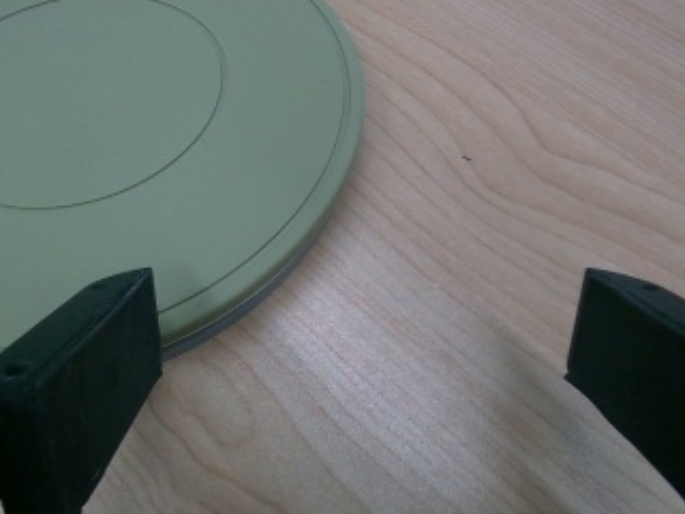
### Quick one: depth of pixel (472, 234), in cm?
It's 13 centimetres away.

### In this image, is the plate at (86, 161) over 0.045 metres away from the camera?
yes

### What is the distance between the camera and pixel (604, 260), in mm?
Somewhere near 127 millimetres.

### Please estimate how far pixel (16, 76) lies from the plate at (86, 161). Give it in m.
It's about 0.03 metres.

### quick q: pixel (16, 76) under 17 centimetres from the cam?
yes

